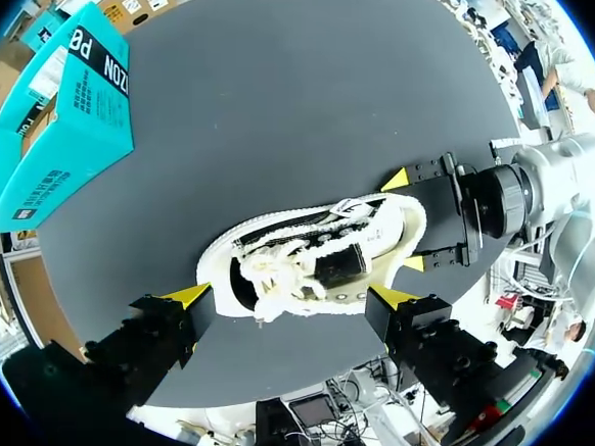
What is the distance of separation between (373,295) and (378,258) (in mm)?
137

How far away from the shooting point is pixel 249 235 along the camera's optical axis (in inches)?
8.14

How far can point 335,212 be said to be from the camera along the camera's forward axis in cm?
20.2

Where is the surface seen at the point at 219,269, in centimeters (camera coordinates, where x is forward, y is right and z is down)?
(19.9, -7.6, 4.7)

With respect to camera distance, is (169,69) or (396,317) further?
(169,69)

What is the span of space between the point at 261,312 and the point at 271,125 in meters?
0.205

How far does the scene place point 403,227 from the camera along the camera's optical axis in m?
0.239

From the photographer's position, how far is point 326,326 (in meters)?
0.265

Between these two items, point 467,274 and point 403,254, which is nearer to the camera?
point 403,254

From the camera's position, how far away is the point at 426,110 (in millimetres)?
264

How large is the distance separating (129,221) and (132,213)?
0.49 inches

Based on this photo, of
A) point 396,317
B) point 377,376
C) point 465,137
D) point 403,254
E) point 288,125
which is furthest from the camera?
point 377,376

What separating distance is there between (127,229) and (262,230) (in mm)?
189

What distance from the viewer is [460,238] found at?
28.8 cm

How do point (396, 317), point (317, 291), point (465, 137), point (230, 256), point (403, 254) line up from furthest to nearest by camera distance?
point (465, 137)
point (403, 254)
point (230, 256)
point (317, 291)
point (396, 317)

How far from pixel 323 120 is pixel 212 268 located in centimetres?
21.4

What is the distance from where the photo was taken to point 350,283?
18.9 centimetres

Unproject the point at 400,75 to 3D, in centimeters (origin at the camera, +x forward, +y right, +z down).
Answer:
(25.4, 16.6, -23.1)

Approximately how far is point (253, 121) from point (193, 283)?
0.688ft

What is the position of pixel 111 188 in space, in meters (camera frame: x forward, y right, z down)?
(0.212, -0.254, -0.044)

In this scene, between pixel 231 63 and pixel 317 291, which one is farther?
pixel 231 63

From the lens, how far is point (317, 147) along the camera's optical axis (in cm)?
24.6

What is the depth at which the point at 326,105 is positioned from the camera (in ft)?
0.798
